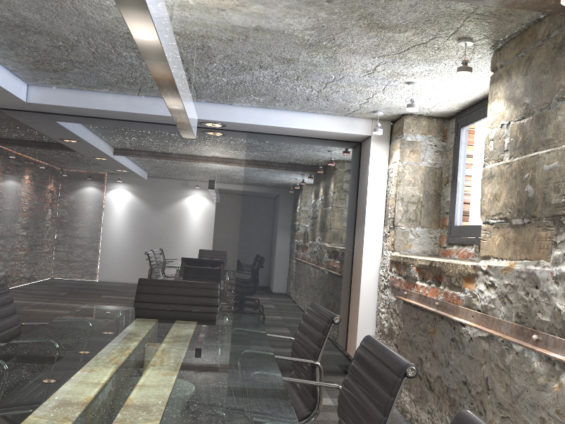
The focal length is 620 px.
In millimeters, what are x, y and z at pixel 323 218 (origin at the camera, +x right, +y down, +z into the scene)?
(354, 58, 5383)

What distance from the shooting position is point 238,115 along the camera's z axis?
4.97m

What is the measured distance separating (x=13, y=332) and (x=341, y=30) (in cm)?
204

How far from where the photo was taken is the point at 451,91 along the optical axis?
3990 mm

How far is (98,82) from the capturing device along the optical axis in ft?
15.0

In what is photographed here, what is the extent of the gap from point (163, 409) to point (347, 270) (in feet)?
13.1

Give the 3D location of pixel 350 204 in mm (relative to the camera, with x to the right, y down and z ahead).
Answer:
(594, -64, 5405)

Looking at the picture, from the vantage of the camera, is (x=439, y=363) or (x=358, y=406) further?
(x=439, y=363)

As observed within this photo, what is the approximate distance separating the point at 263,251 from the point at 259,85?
1605 millimetres

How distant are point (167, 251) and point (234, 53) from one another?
225cm

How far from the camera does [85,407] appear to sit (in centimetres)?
146

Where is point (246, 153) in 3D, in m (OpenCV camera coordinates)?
(-0.30, -0.50, 5.35)

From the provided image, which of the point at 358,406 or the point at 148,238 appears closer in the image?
the point at 358,406

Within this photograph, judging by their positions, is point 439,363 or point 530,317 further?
point 439,363

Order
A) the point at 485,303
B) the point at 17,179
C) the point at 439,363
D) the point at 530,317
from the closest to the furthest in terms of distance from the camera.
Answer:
the point at 530,317 → the point at 485,303 → the point at 439,363 → the point at 17,179

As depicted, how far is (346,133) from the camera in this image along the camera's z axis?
505 centimetres

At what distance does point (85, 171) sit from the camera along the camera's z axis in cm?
526

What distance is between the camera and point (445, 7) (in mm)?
2613

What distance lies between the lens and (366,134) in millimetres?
5048

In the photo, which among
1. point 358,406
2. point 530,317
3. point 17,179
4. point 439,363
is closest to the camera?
point 358,406

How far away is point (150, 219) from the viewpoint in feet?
17.3

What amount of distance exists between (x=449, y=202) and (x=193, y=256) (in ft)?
7.11

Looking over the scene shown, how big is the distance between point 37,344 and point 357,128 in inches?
134
